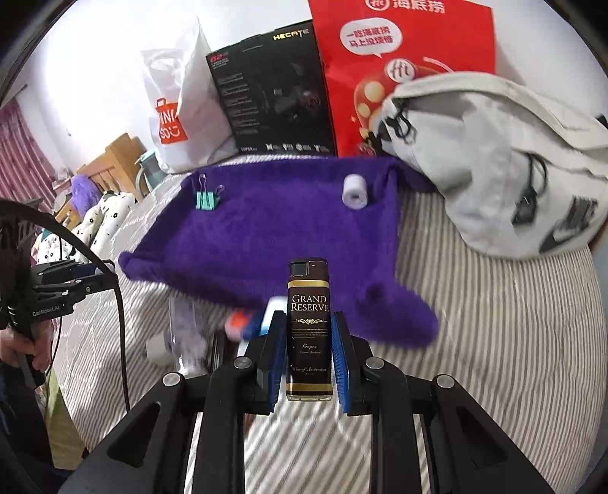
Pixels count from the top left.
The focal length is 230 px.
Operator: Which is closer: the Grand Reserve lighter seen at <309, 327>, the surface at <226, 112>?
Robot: The Grand Reserve lighter seen at <309, 327>
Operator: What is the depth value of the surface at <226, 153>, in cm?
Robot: Roughly 43.3 centimeters
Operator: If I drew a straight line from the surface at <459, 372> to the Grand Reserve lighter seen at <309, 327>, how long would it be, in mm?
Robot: Roughly 140 millimeters
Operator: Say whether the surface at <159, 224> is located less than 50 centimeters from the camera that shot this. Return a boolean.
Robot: True
